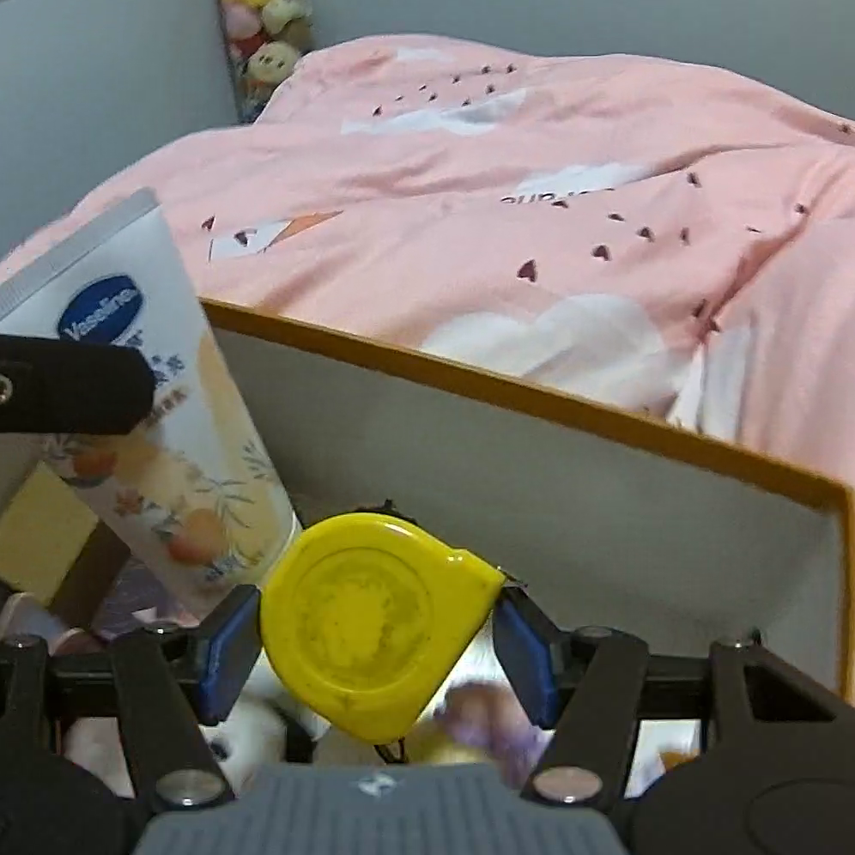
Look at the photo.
Query: Planning a pinch grasp: is the yellow tape measure at (375, 626) narrower than the 31mm finger gap? Return a boolean.
Result: false
Query: Which is the far one, the tube at (152, 403) or the tan block at (35, 535)?
Result: The tan block, I'd say.
